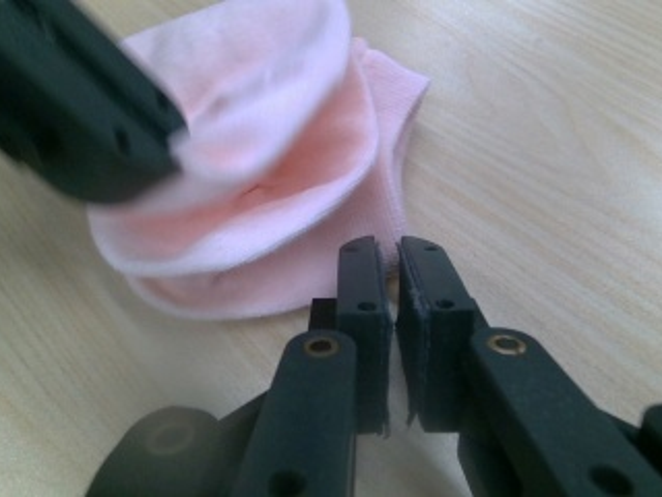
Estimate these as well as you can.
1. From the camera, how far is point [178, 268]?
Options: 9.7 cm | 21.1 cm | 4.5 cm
9.7 cm
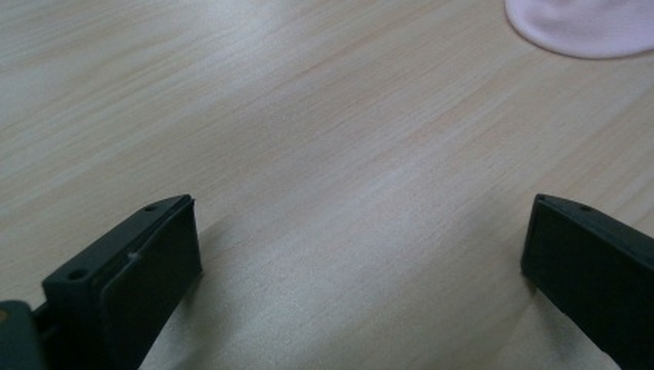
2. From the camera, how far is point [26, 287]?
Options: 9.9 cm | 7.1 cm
9.9 cm
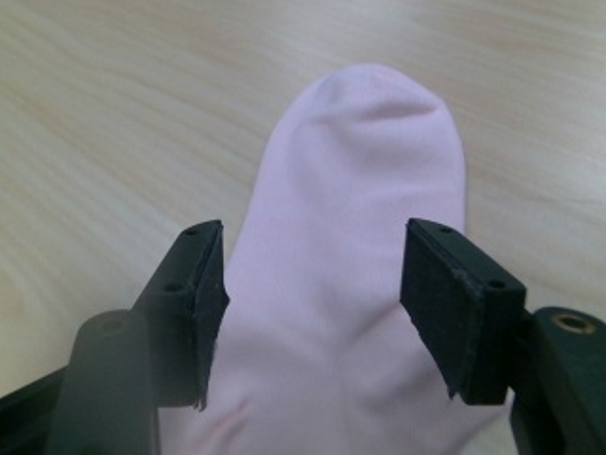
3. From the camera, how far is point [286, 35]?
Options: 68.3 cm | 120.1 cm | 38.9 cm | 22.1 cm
22.1 cm
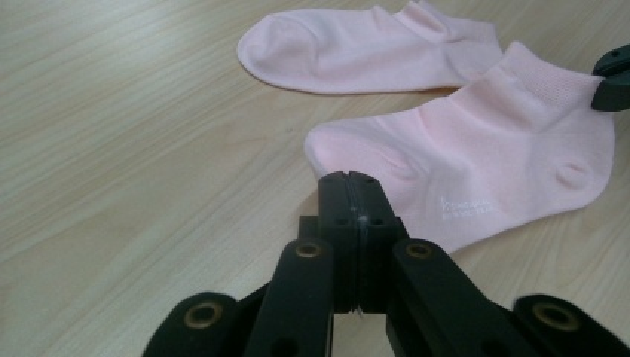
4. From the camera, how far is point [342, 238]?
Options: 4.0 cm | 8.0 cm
8.0 cm
